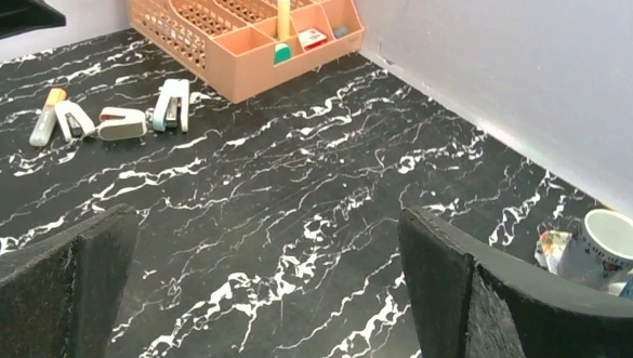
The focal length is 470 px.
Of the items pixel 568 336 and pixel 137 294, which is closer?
pixel 568 336

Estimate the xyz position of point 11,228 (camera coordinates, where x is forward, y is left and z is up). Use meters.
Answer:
(0.520, 0.352, -0.058)

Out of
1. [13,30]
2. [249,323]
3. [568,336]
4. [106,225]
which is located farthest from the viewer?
[249,323]

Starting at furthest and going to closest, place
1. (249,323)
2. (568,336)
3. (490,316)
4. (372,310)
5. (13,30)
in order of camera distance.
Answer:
(372,310) > (249,323) > (13,30) > (490,316) > (568,336)

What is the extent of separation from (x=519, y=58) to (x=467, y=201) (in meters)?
0.25

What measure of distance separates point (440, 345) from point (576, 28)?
2.239 ft

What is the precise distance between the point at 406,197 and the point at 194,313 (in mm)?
326

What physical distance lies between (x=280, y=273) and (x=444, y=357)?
17.20 inches

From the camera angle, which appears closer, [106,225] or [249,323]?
[106,225]

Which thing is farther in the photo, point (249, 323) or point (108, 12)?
point (108, 12)

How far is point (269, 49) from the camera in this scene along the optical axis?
733 mm

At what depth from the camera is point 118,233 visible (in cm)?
13.2

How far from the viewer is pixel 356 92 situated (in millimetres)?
820

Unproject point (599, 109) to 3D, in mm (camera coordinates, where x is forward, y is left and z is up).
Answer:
(682, -401, 99)

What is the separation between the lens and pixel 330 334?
496mm

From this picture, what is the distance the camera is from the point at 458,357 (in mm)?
103

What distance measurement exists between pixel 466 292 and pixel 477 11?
0.74 metres

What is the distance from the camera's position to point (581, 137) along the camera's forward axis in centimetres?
71.5

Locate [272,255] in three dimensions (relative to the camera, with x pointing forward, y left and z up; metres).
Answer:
(0.552, 0.053, -0.089)

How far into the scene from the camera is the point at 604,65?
2.145 ft

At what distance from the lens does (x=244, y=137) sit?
693 millimetres

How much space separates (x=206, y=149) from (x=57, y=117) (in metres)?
0.21

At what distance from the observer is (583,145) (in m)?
0.72
